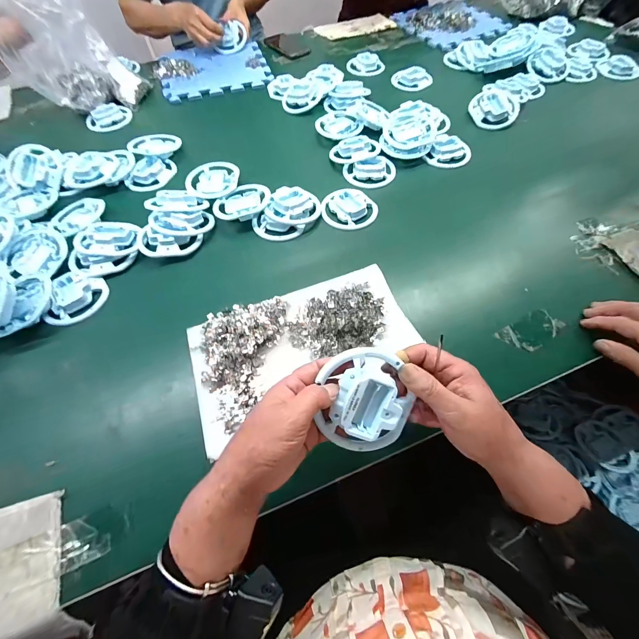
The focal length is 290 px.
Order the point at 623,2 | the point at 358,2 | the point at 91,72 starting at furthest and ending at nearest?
the point at 358,2 > the point at 623,2 > the point at 91,72

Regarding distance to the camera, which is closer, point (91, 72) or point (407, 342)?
point (407, 342)

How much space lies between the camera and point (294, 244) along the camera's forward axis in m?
0.52

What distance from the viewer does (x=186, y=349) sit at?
41.3cm

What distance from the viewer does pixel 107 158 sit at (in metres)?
0.60

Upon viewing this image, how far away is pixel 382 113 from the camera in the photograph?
2.249 ft

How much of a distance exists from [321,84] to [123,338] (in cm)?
74.3

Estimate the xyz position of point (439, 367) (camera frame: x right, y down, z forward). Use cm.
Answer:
(11.5, 4.6, 27.8)

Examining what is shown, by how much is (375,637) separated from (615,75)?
4.269 ft

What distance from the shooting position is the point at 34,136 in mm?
710

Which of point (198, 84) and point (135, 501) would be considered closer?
point (135, 501)

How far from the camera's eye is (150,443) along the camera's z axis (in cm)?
35.3

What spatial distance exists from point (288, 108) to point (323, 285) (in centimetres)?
55.1

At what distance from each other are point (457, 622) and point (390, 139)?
0.76 meters

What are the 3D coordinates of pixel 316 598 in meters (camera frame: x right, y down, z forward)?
(-0.004, 0.339, 0.353)

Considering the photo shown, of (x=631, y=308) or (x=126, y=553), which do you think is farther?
(x=631, y=308)

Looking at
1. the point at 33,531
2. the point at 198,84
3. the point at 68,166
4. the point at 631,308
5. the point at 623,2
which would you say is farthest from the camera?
the point at 623,2

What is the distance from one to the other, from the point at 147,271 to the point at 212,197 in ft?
0.63

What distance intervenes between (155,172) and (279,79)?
446mm

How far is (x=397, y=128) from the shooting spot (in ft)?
2.11

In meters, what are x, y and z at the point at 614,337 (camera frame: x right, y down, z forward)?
(0.393, 0.024, 0.387)

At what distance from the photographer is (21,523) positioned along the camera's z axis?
0.32 meters

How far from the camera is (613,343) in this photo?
0.38 m
